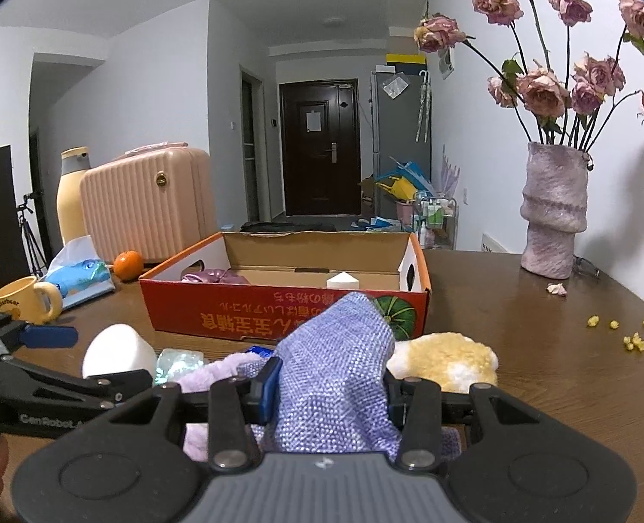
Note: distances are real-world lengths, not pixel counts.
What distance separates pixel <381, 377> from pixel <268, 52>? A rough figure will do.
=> 16 ft
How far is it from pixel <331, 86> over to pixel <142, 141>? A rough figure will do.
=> 10 ft
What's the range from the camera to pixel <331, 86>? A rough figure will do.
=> 14 ft
